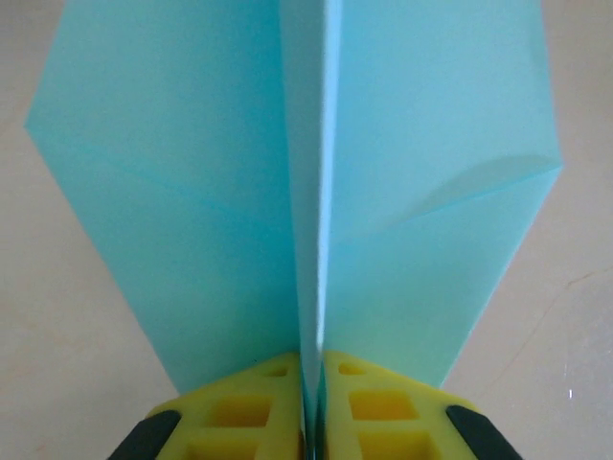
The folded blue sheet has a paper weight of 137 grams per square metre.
(1) How far is the surface at (82, 263) from me, looking through this camera?
Solution: It's 98 millimetres away.
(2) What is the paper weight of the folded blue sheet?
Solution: The folded blue sheet has a paper weight of 137 grams per square metre.
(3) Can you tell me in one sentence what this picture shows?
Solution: A yellow gripper with dark parts at its sides is holding a folded light-blue sheet that looks like paper, above a pale surface.
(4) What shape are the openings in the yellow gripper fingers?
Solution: Roughly rectangular with rounded corners
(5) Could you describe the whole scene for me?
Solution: A folded light-blue sheet, probably paper, spreads out on both sides of a raised central fold and fills much of the view. Two yellow gripper fingers at the bottom meet around the fold. Behind it is a plain, pale beige surface with a few faint marks.
(6) Could you estimate how far the surface at (268, 164) is from the camera?
Solution: Somewhere near 99 millimetres.
